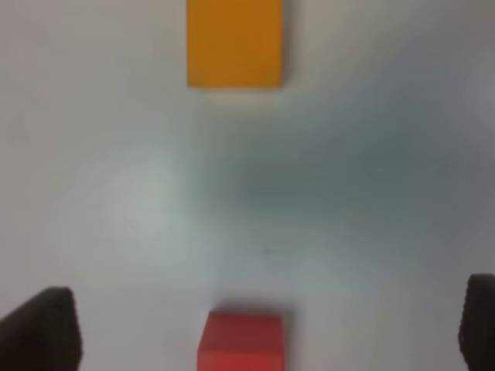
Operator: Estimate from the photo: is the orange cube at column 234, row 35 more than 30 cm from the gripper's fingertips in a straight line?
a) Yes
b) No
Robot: b
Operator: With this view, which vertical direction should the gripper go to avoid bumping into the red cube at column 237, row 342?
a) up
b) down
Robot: a
